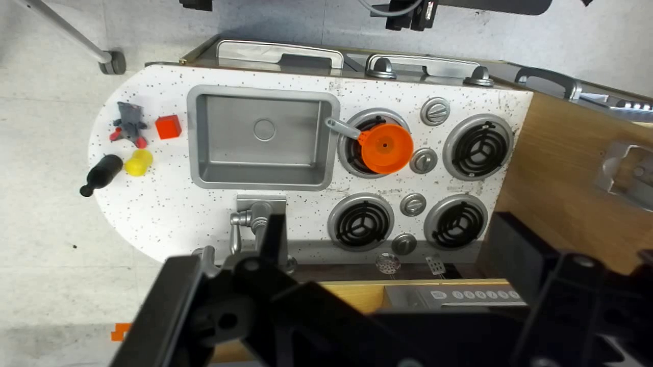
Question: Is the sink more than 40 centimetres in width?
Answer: no

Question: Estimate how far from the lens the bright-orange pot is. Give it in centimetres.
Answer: ~64.5 centimetres

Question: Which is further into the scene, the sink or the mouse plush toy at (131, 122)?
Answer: the sink

